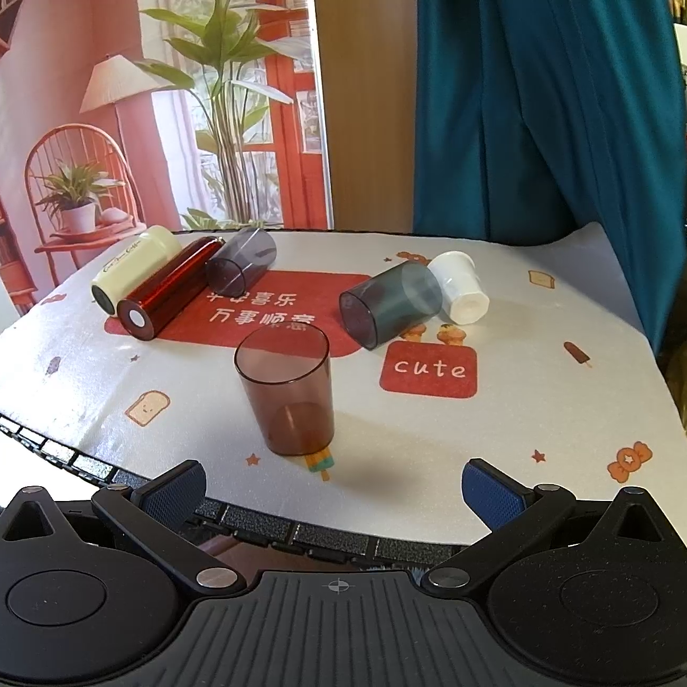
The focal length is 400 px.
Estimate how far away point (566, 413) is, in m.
0.324
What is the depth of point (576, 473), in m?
0.275
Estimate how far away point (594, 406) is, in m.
0.326
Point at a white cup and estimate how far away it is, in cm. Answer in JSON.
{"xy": [453, 268], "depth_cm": 41.6}
